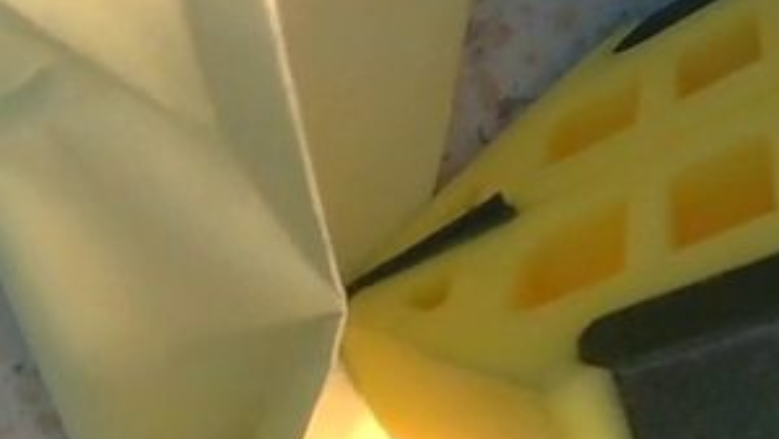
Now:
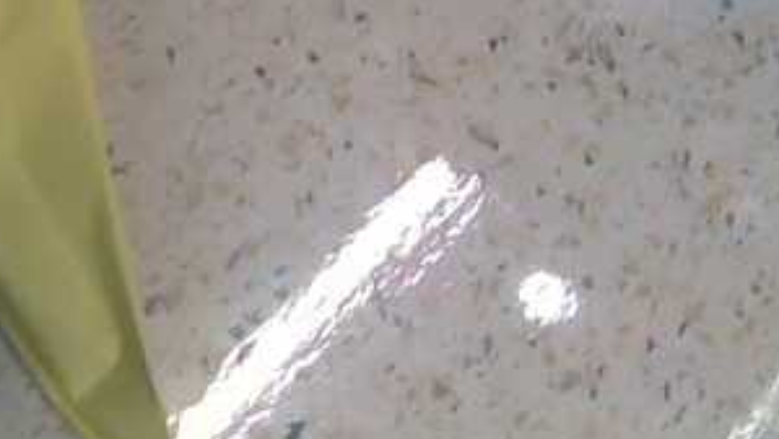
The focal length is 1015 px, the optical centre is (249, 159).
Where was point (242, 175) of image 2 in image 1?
out of view
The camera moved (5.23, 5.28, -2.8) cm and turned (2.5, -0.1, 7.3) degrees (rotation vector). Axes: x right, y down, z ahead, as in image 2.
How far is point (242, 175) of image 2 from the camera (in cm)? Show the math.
Same point in image 1: out of view, so can't triangulate
Estimated depth ≈ 14.6 cm
